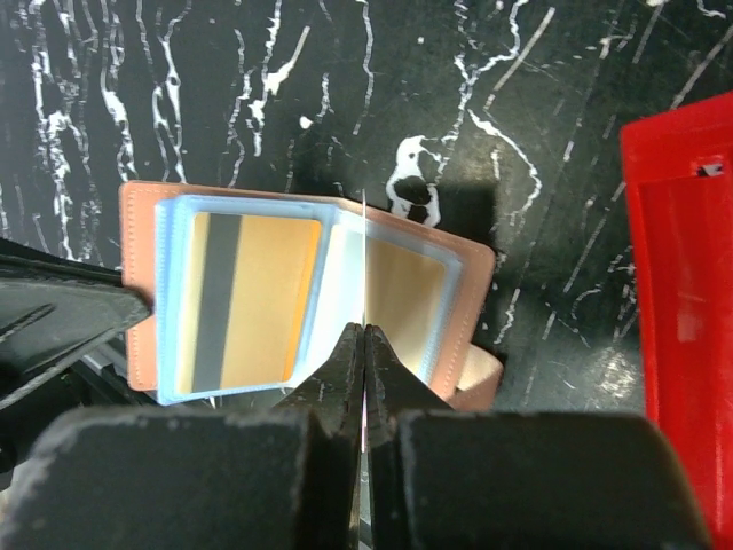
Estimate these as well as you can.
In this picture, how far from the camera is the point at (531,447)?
1.3 inches

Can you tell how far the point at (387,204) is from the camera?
7.5 inches

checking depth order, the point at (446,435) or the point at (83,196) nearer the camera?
the point at (446,435)

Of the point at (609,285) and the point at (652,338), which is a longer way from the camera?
the point at (609,285)

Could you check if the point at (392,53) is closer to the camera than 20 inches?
yes

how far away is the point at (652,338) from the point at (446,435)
4.4 inches

